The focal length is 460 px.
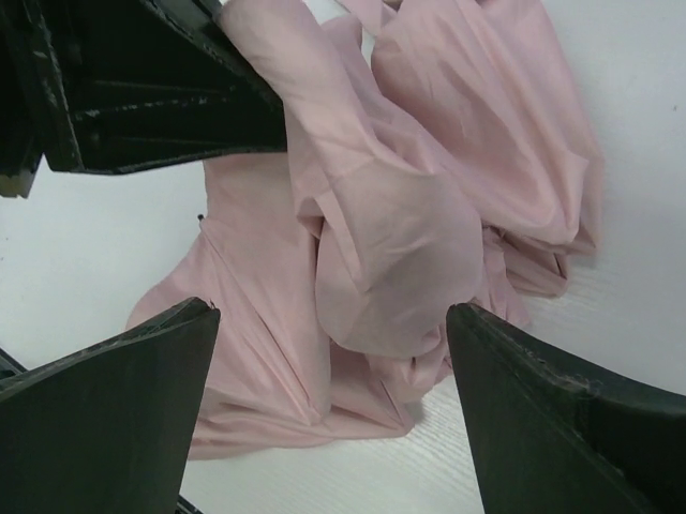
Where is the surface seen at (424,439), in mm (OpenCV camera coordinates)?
(53, 118, 298)

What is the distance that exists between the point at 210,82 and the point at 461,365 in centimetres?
11.6

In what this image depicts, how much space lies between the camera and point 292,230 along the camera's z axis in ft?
0.643

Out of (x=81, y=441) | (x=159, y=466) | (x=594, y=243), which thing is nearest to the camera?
(x=81, y=441)

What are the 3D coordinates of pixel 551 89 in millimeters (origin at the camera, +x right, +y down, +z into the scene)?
(99, -80, 219)

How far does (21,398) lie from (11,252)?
0.559 metres

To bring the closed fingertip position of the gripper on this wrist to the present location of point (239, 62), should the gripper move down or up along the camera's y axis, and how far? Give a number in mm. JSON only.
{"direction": "up", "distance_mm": 79}

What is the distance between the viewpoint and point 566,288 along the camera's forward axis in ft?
0.901

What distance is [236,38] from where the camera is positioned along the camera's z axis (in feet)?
0.442

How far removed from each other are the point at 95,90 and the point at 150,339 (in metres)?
0.082

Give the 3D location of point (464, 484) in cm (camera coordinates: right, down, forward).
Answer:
(7.5, 14.0, 28.5)

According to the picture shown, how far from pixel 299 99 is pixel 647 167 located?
0.230 metres

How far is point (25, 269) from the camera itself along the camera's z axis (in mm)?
496

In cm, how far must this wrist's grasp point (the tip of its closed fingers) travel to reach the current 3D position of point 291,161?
5.2

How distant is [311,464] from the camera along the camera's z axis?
0.328m

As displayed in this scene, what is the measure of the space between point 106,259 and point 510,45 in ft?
1.302

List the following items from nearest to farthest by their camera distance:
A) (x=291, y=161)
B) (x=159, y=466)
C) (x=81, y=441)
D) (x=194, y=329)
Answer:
(x=81, y=441), (x=159, y=466), (x=194, y=329), (x=291, y=161)

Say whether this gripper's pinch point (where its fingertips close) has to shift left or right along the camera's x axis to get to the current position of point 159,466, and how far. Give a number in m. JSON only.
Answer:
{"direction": "left", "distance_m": 0.037}

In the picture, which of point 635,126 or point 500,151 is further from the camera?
point 635,126

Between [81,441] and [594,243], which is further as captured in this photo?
[594,243]

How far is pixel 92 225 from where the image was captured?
0.458m

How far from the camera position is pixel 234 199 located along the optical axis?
8.21 inches

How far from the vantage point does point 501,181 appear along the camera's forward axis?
20.9 centimetres

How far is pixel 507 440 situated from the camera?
0.099 m

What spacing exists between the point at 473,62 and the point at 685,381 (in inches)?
7.93

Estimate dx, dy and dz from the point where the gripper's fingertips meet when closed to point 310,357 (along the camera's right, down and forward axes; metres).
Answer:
(-0.010, 0.028, 0.060)

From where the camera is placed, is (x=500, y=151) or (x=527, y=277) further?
(x=527, y=277)
